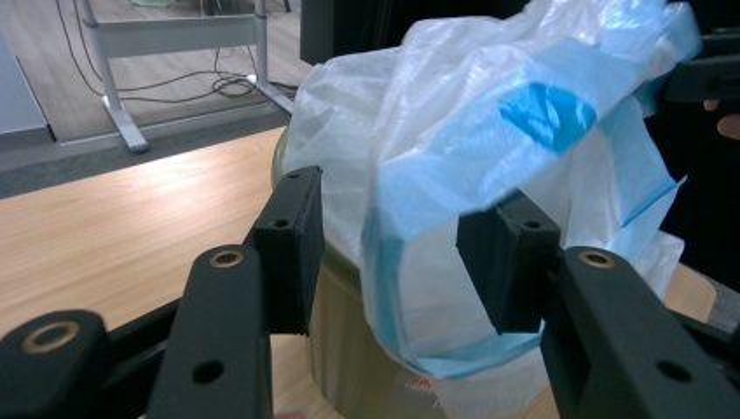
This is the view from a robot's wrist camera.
Query: Along the viewing direction, how far away is the spot at (185, 86)? No need to be exact.
Result: Approx. 204 cm.
Query: How far is the spot at (308, 210) from the spot at (185, 86)? No need to be exact.
Result: Approx. 228 cm.
Query: From the camera's point of view, is the spot at (308, 210) or the spot at (704, 233) farther away?
Result: The spot at (704, 233).
Query: need distance the spot at (53, 250) to the spot at (32, 185)
No need to be exact.
Result: Approx. 128 cm.
Query: Depth reading at the spot at (32, 185)? No need to be exact.
Result: Approx. 131 cm.
Query: Does the spot at (53, 250) or the spot at (548, 334) sit farther from the camera?
Result: The spot at (53, 250).
